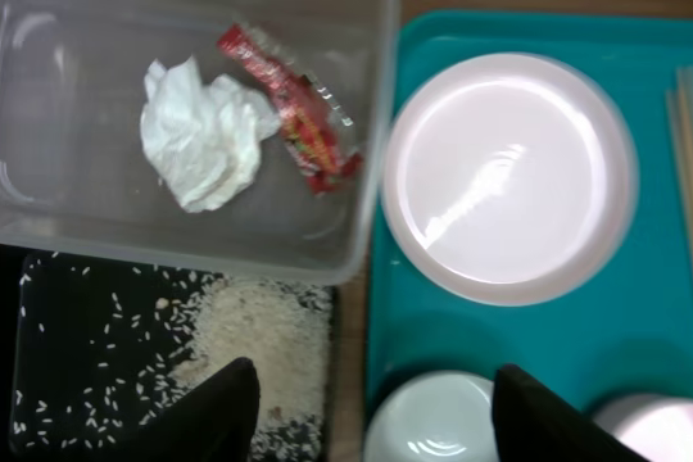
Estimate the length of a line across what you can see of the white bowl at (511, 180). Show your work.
Real span ≈ 18.1 cm
Edges: (494, 303), (527, 56)
Span in the image = sqrt((527 - 494)^2 + (303 - 56)^2) = 249 px
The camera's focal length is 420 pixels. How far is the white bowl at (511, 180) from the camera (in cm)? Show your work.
Depth = focal length * real span / span in the image = 420 * 18.1 / 249 = 30.5 cm
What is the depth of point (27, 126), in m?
0.322
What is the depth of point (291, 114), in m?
0.294
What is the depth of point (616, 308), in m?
0.329
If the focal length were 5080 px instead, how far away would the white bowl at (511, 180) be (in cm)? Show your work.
Depth = focal length * real span / span in the image = 5080 * 18.1 / 249 = 369.3 cm
